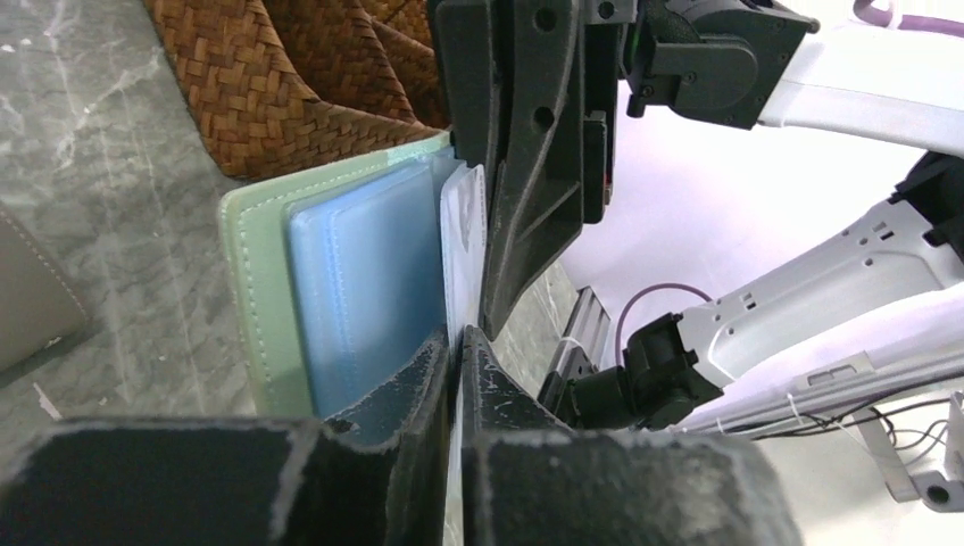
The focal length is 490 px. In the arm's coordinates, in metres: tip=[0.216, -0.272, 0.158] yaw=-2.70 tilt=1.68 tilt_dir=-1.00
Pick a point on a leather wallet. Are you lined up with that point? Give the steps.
Leather wallet: at (41, 307)
Where the gripper would land, going straight down: (206, 474)
Error right in the picture ≈ -0.086 m
Error up in the picture ≈ 0.021 m
Picture right, in the arm's axes = (cos(yaw), sin(yaw)) = (cos(-2.70), sin(-2.70)) = (-0.904, -0.427)
Picture up, in the arm's axes = (-sin(yaw), cos(yaw)) = (0.427, -0.904)
Move = error right × picture right + error up × picture up = -0.086 × (-0.904, -0.427) + 0.021 × (0.427, -0.904) = (0.087, 0.018) m
New position = tip + move = (0.216, -0.272) + (0.087, 0.018) = (0.303, -0.254) m
Length of the move = √(0.087² + 0.018²) = 0.089 m
Lined up (within 0.02 m)? 0.089 ≥ 0.02, so no
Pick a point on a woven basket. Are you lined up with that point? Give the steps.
Woven basket: at (342, 76)
Where the gripper would land, going straight down: (206, 474)
Error right in the picture ≈ -0.049 m (measured parallel to the ground, though from here the point appears right of the landing spot)
Error up in the picture ≈ 0.274 m
Picture right, in the arm's axes = (cos(yaw), sin(yaw)) = (cos(-2.70), sin(-2.70)) = (-0.904, -0.427)
Picture up, in the arm's axes = (-sin(yaw), cos(yaw)) = (0.427, -0.904)
Move = error right × picture right + error up × picture up = -0.049 × (-0.904, -0.427) + 0.274 × (0.427, -0.904) = (0.161, -0.227) m
New position = tip + move = (0.216, -0.272) + (0.161, -0.227) = (0.377, -0.499) m
Length of the move = √(0.161² + (-0.227)²) = 0.278 m
Lined up (within 0.02 m)? 0.278 ≥ 0.02, so no
